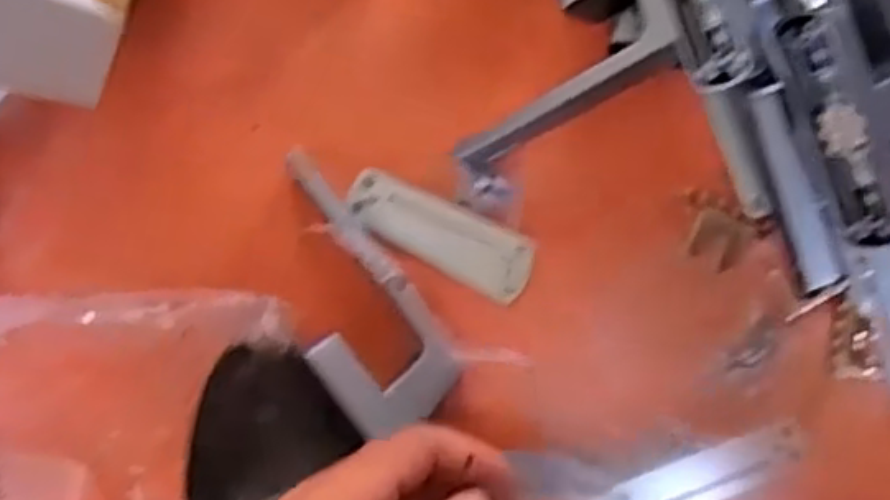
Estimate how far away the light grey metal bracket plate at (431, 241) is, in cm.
48.7
